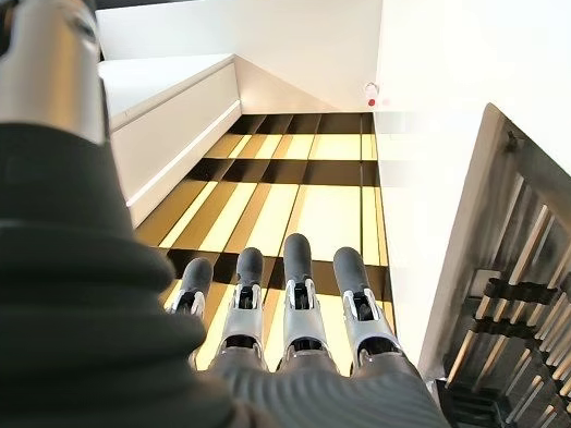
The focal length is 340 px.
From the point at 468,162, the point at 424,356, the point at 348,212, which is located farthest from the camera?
the point at 348,212

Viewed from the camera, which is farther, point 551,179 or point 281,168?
point 281,168

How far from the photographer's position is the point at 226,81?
165.6 centimetres

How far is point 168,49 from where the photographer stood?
1807 mm

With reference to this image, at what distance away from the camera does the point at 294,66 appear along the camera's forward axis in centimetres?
167.0

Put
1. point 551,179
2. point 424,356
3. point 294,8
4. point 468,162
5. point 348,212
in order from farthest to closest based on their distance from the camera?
point 294,8
point 348,212
point 424,356
point 468,162
point 551,179

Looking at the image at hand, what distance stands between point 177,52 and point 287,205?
4.040 ft

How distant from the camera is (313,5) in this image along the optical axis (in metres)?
1.508

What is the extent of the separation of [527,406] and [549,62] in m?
0.354

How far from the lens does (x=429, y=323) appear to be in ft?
1.429

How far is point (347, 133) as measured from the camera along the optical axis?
1574 millimetres

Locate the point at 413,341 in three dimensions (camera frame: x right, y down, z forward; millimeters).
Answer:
(184, 185, 523)

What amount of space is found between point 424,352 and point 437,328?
51mm

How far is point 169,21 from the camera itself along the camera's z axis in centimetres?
173.0

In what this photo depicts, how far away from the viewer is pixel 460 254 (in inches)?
14.61

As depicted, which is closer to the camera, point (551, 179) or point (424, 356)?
point (551, 179)

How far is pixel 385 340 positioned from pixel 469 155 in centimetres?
27.3

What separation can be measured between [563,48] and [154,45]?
2.030 meters

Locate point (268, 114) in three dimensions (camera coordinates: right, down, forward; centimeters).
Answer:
(-9.6, -54.6, 185.4)

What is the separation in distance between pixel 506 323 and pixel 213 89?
1.436 metres

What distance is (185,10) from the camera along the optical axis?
66.15 inches

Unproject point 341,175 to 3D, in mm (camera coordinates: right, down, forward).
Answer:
(207, -141, 1279)
